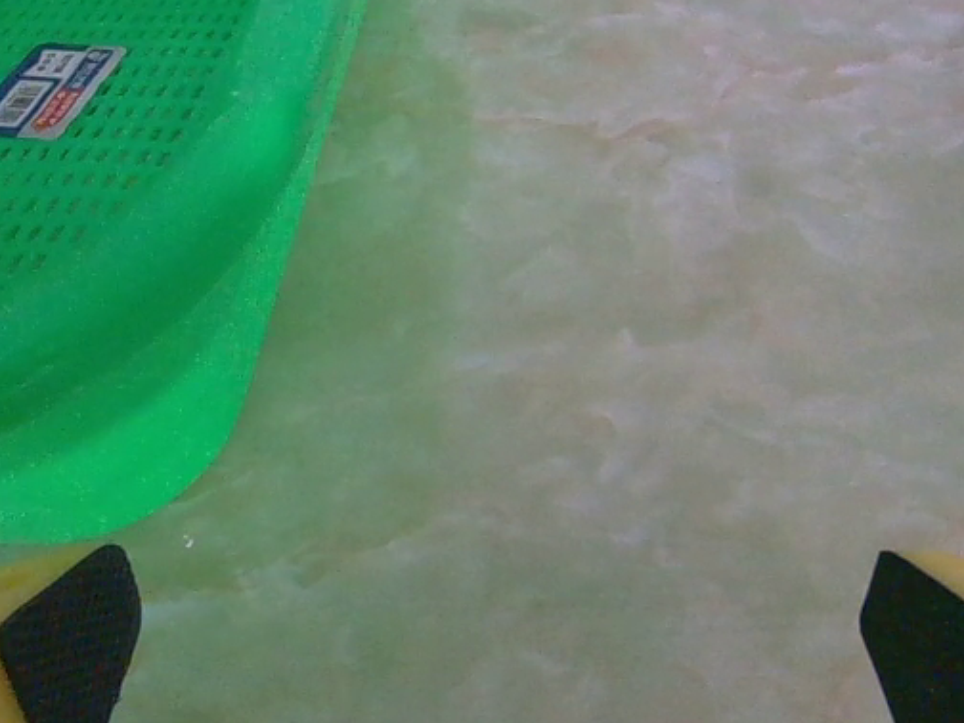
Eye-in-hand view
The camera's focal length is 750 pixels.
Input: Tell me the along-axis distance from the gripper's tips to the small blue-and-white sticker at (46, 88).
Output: around 19.3 cm
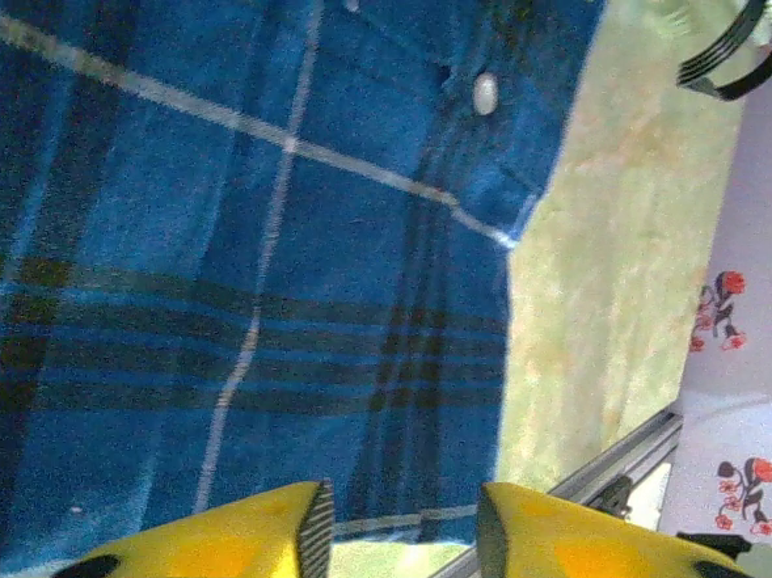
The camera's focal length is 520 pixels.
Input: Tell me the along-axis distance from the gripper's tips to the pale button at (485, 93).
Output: around 11.8 cm
